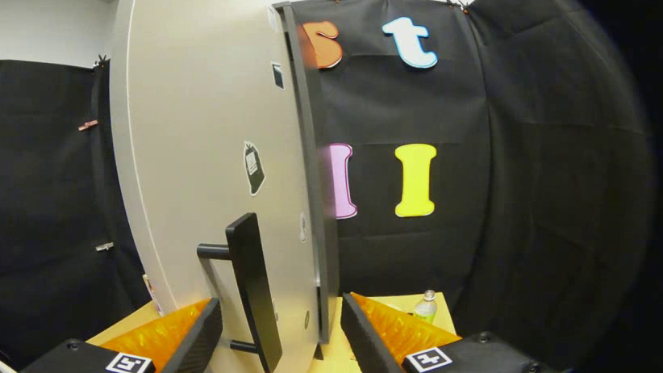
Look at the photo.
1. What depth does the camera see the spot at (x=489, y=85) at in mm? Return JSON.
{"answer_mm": 820}
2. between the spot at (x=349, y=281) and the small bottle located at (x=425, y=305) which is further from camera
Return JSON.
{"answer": "spot at (x=349, y=281)"}
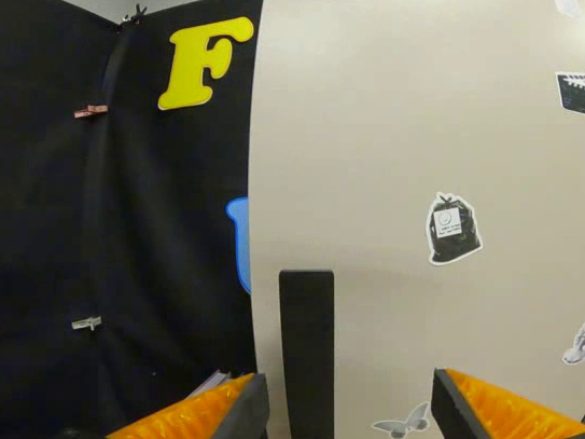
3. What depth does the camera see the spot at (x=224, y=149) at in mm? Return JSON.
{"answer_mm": 840}
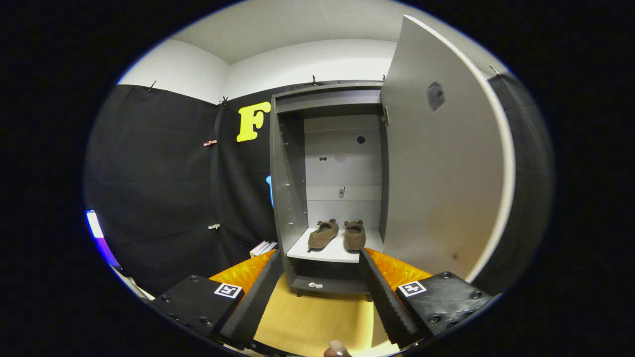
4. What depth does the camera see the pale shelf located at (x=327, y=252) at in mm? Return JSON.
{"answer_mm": 513}
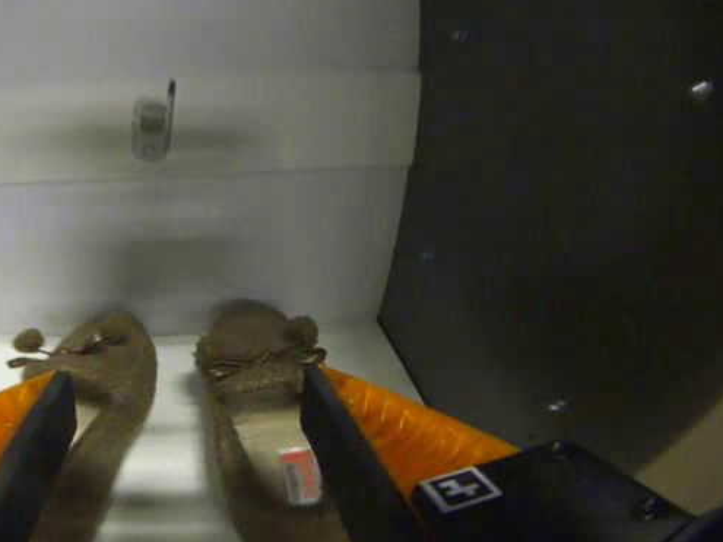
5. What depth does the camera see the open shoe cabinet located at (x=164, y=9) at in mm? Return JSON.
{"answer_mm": 218}
